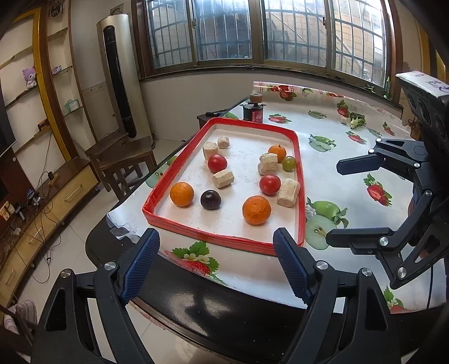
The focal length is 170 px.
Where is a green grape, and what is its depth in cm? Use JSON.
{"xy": [289, 163], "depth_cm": 28.5}
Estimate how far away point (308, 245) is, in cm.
18.5
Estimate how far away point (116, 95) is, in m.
1.412
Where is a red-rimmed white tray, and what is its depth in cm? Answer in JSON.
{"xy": [223, 226], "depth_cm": 21.7}
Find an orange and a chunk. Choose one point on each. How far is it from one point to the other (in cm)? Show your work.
Orange: at (256, 209), depth ≈ 19.9 cm
Chunk: at (289, 190), depth ≈ 22.4 cm
Difference across the image ≈ 5.7 cm
Depth difference = 22.4 - 19.9 = 2.5 cm
Distance = sqrt(difference across the image^2 + depth difference^2) = sqrt(5.7^2 + 2.5^2) = 6.2 cm
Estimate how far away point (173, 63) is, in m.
1.639
